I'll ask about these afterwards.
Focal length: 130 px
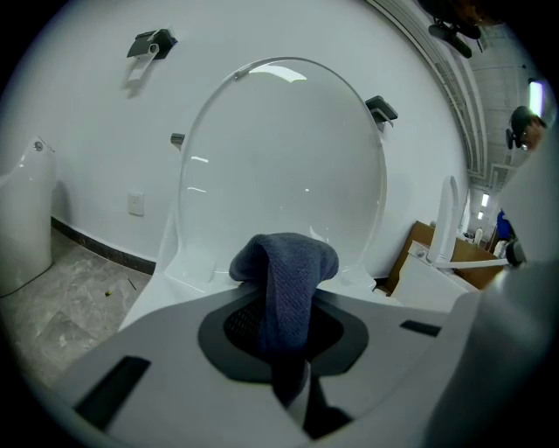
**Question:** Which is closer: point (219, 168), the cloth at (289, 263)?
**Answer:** the cloth at (289, 263)

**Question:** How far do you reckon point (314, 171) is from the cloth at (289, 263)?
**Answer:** 151 mm

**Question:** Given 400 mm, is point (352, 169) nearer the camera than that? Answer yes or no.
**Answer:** yes

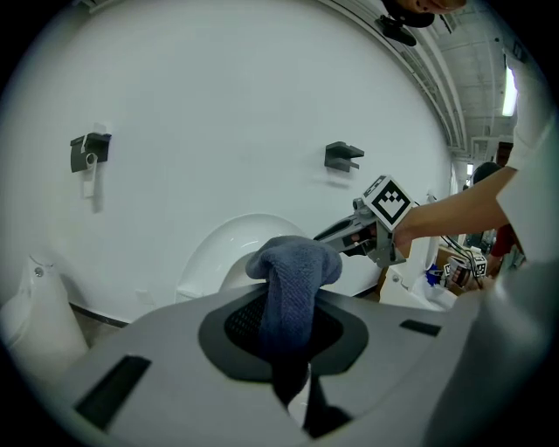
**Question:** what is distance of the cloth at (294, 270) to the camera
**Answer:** 77 mm

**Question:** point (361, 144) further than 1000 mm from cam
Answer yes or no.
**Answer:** no

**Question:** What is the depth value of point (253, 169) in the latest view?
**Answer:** 474 mm

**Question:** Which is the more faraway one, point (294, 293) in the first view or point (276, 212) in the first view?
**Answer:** point (276, 212) in the first view

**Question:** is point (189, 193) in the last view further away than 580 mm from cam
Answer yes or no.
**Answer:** no

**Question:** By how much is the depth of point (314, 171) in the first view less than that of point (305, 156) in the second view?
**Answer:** 342 mm

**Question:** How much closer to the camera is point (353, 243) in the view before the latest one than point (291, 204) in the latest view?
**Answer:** 342 mm

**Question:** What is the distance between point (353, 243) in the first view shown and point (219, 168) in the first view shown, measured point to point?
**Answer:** 243 mm

